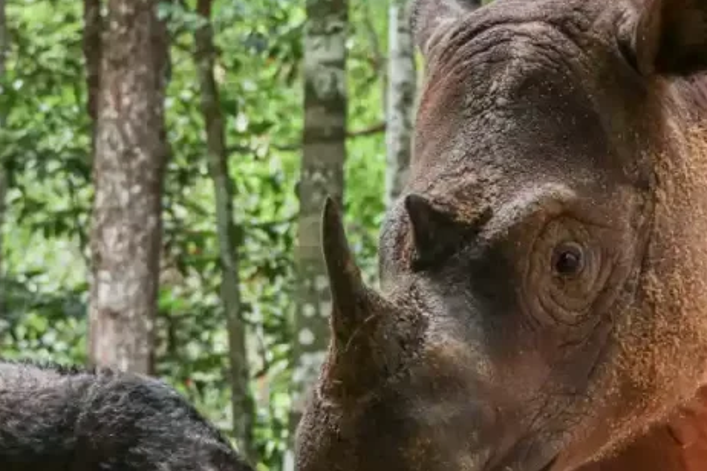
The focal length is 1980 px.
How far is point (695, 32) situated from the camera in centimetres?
426

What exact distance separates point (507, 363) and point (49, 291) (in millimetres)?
8134

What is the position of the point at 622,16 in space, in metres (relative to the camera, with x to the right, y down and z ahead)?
(0.59, -0.48, 4.35)

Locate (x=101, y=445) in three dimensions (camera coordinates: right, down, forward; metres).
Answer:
(-0.59, 0.49, 4.62)

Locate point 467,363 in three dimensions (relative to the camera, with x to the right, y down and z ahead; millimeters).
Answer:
(221, 248, 3826)

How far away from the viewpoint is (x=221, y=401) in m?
11.0

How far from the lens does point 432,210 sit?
3850 mm

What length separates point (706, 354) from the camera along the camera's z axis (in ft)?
14.4

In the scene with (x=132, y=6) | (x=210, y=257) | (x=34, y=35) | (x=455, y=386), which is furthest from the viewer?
(x=34, y=35)

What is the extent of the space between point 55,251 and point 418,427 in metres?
12.2

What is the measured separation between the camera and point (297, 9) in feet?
39.5

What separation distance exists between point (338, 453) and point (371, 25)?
978 cm

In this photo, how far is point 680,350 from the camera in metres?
4.30

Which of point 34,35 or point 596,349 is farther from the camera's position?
point 34,35

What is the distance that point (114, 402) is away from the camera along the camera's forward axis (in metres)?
4.69

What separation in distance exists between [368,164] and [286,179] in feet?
3.30

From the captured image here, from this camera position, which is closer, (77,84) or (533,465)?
(533,465)

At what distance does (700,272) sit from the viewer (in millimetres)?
4322

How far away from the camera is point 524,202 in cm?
400

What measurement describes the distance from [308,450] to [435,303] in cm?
38

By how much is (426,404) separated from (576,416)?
20.5 inches

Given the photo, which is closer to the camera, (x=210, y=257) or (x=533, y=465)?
(x=533, y=465)

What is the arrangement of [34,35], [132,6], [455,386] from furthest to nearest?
1. [34,35]
2. [132,6]
3. [455,386]
